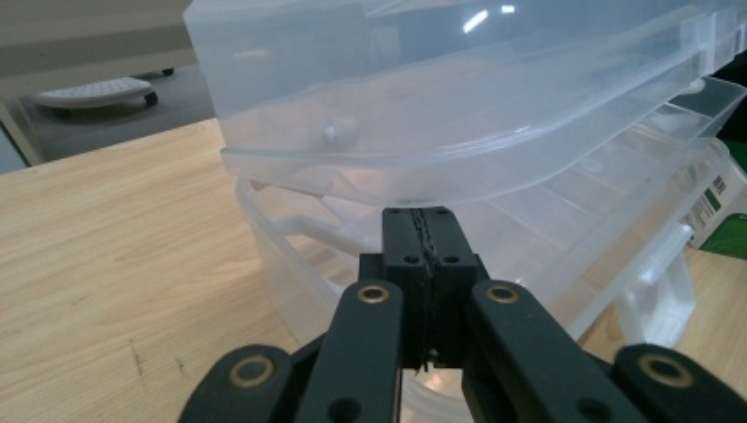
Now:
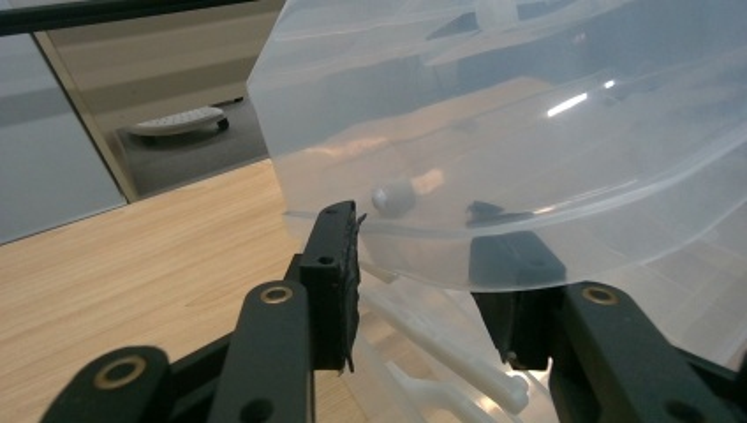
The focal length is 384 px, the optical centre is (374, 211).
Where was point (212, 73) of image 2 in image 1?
[137, 39]
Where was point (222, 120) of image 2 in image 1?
[150, 94]
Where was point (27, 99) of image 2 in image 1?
out of view
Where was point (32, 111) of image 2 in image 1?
out of view
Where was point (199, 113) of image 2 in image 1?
[123, 85]
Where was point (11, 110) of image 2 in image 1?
out of view
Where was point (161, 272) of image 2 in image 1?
[85, 229]
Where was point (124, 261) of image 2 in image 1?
[40, 219]
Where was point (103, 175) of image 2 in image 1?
[5, 148]
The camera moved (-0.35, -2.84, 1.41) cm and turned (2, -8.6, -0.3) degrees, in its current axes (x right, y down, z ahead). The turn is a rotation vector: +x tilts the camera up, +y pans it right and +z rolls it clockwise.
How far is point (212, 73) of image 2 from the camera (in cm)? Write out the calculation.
In image 1: (137, 39)
Lens distortion: small
With the camera's turn undone = (137, 39) rotated by (-2, 8.6, 0.3) degrees = (214, 66)
Shift in y = 66 - 73 = -7 px, too small to triangulate
Depth ~ 128.3 cm
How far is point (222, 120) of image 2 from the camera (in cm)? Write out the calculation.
In image 1: (150, 94)
Lens distortion: small
With the camera's turn undone = (150, 94) rotated by (-2, 8.6, 0.3) degrees = (224, 115)
Shift in y = 115 - 120 = -5 px, too small to triangulate
Depth ~ 191.1 cm
